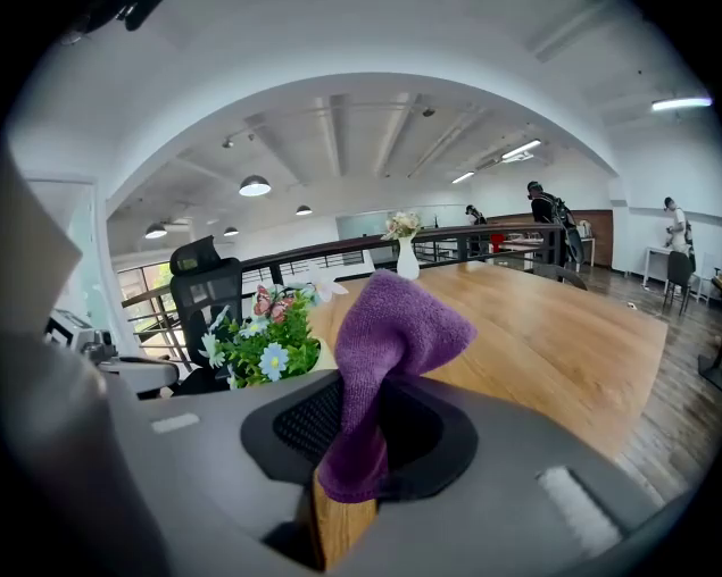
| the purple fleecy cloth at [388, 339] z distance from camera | 95 millimetres |
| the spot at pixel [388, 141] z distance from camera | 3498 millimetres |
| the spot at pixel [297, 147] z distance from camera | 3490 millimetres |
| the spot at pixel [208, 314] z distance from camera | 757 millimetres |
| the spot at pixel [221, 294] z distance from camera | 766 millimetres |
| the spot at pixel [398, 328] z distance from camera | 94 millimetres |
